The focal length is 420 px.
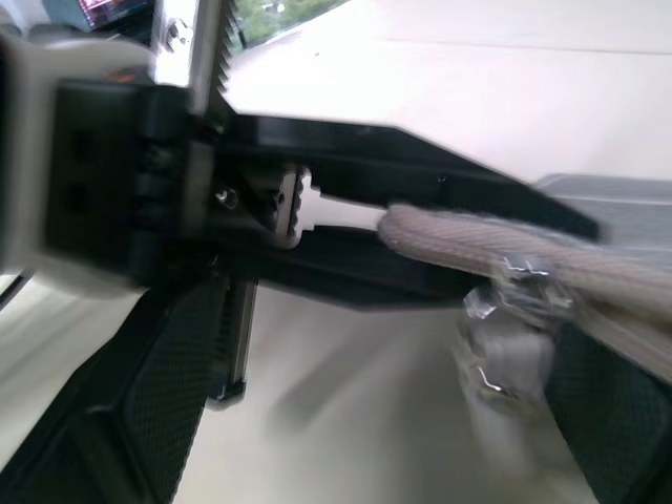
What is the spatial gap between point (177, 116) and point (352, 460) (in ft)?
0.30

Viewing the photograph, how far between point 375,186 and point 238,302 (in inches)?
2.01

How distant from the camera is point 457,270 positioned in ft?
0.24

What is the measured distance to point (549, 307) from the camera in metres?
0.07

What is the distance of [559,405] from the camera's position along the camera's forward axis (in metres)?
0.07

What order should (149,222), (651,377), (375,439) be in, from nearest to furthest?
(651,377)
(149,222)
(375,439)

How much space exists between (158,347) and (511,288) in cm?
5.7

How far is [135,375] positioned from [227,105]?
5.9 centimetres

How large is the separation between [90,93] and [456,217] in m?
0.07

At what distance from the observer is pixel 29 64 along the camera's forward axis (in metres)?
0.07

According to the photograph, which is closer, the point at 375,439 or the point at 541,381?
the point at 541,381

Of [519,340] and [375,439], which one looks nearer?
[519,340]

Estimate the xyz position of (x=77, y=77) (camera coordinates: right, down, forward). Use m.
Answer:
(-0.052, -0.036, 0.085)

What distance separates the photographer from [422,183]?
0.251ft

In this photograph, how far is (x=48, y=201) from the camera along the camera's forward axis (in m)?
0.08

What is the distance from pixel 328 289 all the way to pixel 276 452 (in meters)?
0.06

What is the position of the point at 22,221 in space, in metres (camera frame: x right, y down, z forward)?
(-0.059, -0.006, 0.079)

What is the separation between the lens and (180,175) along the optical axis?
8.0 cm

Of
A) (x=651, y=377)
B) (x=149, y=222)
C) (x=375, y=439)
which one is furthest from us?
(x=375, y=439)

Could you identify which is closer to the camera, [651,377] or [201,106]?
[651,377]

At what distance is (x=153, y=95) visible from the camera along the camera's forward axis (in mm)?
74

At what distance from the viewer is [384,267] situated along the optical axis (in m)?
0.08

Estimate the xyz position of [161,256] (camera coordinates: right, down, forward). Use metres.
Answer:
(-0.034, 0.001, 0.082)
